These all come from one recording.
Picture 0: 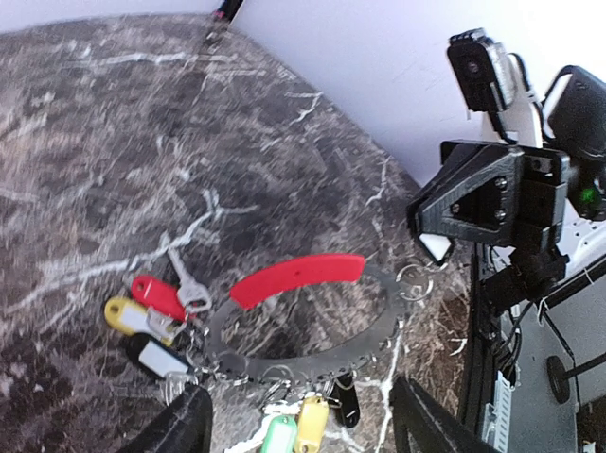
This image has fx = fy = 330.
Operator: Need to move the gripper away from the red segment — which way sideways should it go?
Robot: right
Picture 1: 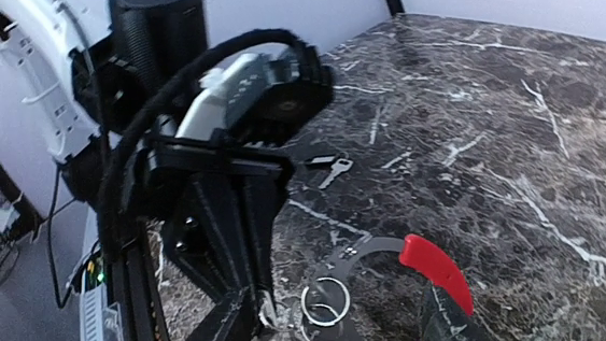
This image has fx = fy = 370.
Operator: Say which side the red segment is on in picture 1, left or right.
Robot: right
